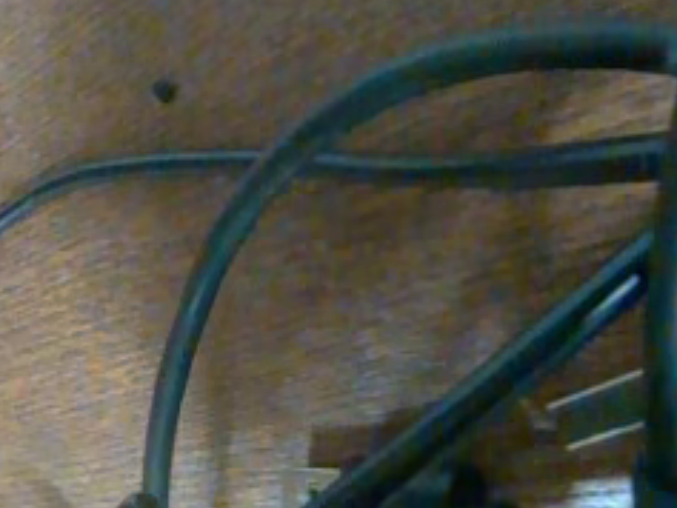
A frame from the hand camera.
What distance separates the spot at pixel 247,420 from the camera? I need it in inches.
I'd say 5.4 inches.
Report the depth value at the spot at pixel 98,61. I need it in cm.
Around 14.3 centimetres.
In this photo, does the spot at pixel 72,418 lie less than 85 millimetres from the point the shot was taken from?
no
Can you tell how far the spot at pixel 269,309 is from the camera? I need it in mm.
129 millimetres from the camera.
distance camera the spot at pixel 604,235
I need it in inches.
3.8 inches, roughly.
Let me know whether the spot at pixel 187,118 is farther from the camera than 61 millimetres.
yes
